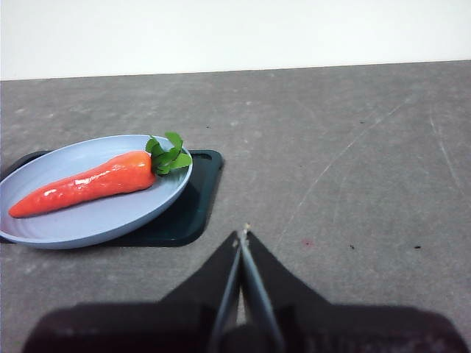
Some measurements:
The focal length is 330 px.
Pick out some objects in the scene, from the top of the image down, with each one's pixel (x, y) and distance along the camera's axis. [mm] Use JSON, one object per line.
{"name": "light blue plate", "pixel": [96, 221], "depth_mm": 315}
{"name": "black tray", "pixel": [183, 222], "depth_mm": 312}

